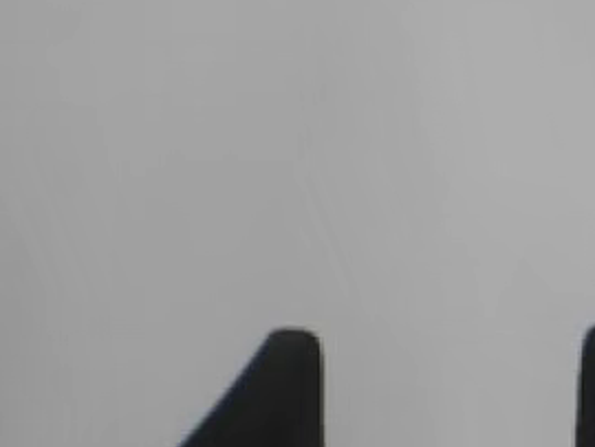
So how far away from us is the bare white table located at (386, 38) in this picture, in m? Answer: Approximately 0.492 metres.
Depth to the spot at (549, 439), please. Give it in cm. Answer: Approximately 37.0 centimetres.
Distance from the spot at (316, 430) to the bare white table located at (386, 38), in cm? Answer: Approximately 39.4 centimetres.
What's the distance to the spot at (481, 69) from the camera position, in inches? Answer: Approximately 18.6 inches.
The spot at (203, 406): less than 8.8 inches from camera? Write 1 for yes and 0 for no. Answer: 0
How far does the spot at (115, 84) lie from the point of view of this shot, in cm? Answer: Approximately 49.8 centimetres.
